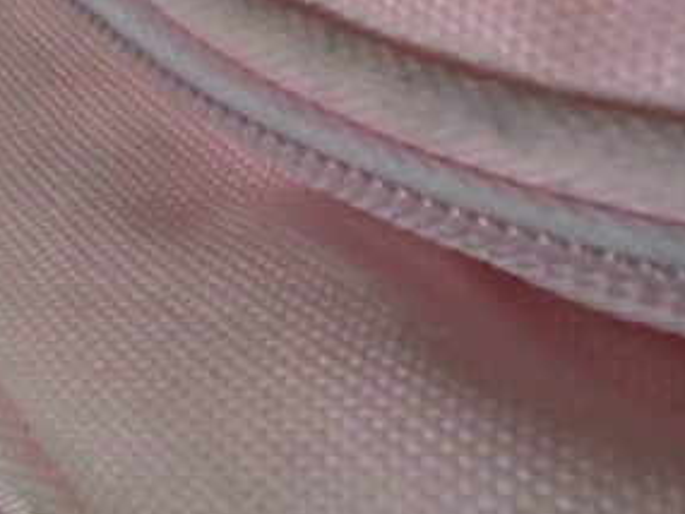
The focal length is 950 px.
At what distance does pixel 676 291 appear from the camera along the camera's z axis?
0.05 meters

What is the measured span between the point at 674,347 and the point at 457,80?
0.065ft

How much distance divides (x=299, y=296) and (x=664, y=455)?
2.3cm

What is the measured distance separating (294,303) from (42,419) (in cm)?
2.3

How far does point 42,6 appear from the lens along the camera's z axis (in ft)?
0.27

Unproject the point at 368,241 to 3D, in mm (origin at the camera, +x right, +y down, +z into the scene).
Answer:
(2, -1, 62)

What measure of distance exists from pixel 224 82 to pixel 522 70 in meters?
0.02

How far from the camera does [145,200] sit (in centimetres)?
7.0

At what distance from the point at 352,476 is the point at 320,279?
1.3cm

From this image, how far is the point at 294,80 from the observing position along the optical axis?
0.06m

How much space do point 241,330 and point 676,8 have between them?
0.03 m

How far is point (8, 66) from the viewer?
0.08 meters

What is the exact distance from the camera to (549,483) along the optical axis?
0.05 metres

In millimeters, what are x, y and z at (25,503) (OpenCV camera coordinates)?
(-27, 21, 81)

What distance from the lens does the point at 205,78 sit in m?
0.07

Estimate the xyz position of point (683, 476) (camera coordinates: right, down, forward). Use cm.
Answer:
(1.8, 1.1, 5.0)

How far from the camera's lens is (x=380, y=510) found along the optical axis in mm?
55

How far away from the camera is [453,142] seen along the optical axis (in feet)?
0.19
